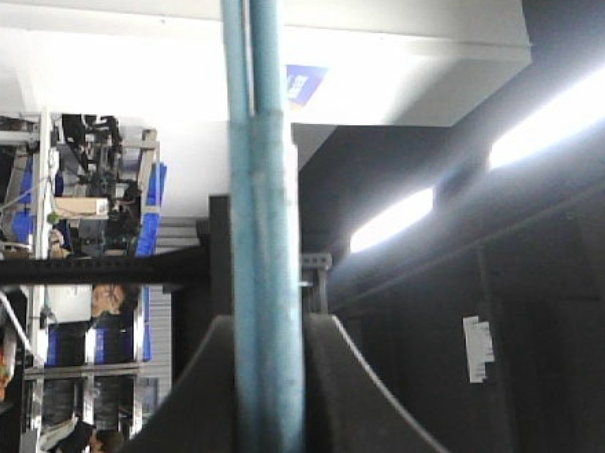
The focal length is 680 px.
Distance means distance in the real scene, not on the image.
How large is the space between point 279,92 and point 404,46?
3.52 m

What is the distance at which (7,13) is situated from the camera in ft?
9.75

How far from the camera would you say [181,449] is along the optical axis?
0.252ft

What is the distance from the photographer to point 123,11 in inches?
122.59

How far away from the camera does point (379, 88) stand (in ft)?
12.65

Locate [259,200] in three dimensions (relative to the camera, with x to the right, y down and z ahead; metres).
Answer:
(-0.007, -0.004, 0.106)

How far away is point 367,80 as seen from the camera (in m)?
3.74

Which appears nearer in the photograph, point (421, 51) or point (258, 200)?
point (258, 200)

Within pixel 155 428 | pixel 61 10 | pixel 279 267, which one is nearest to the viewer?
pixel 155 428

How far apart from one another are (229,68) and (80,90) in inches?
147.31

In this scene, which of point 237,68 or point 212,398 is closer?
point 212,398

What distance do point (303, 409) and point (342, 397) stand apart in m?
0.01

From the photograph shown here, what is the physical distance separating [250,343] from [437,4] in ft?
12.32

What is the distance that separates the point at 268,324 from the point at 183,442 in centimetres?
2.7

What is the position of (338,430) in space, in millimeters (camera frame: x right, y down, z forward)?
(4, 25, 87)

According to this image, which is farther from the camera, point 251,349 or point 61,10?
point 61,10

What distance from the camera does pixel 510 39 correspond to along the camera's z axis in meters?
3.65

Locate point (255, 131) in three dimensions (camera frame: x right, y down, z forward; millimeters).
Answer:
(-8, -15, 109)

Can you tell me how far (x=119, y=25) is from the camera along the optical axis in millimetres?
3103

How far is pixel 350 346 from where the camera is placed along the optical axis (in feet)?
0.35

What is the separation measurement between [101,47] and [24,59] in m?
0.40

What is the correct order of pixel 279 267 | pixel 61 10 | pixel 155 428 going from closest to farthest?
pixel 155 428 → pixel 279 267 → pixel 61 10

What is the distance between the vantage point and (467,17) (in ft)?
11.87
